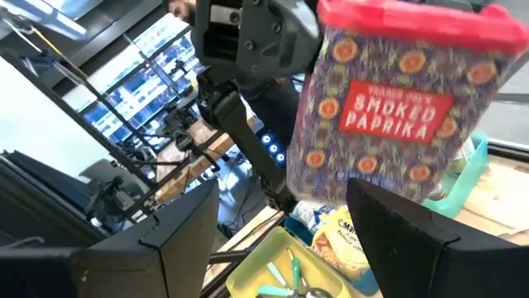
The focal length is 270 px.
Should the hand be moved left or right to match up with the red lid at pixel (485, 31)? Right.
Distance of the smoked paprika tin at pixel (402, 85) from the gripper fingertips? Close to 5.7 centimetres.
camera image wise should i go up or down to be aiming at the red lid at pixel (485, 31) Looks like up.
